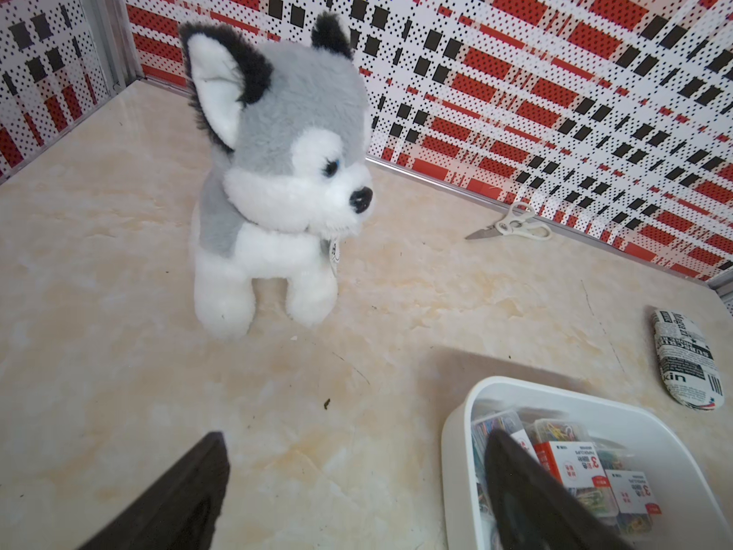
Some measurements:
between the spot at (636, 173) and the spot at (40, 372) which is further from camera
The spot at (636, 173).
Give me the range from the camera to the spot at (243, 45). (in mm)
147 mm.
Give me the depth of the spot at (436, 528). (in mm)
261 mm.
